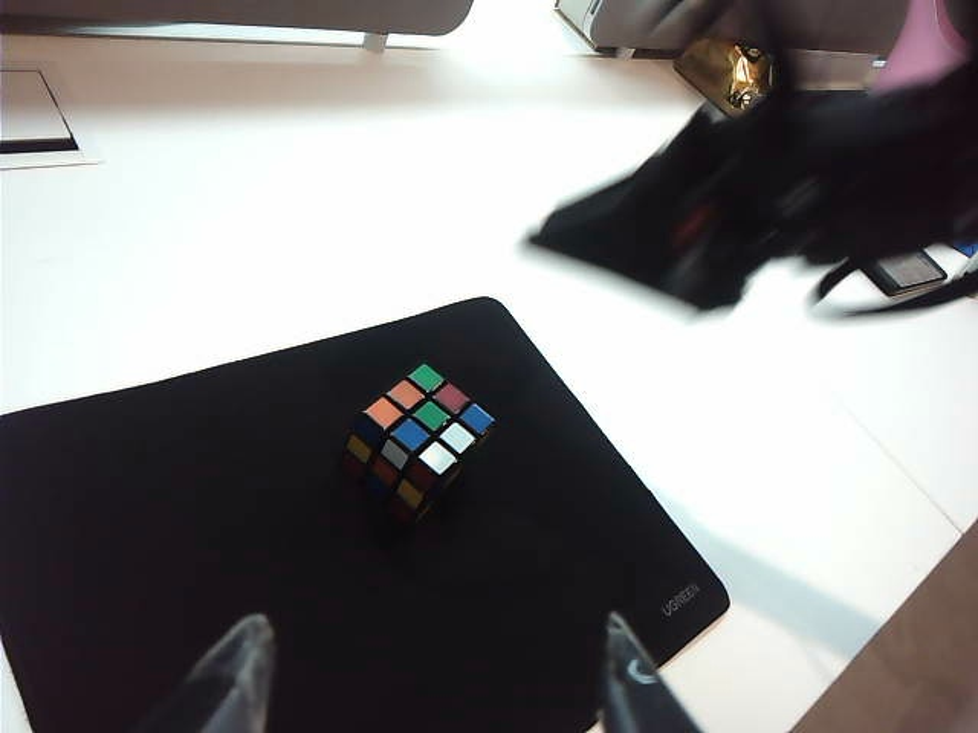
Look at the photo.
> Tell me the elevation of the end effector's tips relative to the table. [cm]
27.0
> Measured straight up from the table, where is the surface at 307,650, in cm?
0.0
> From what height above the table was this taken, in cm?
36.3
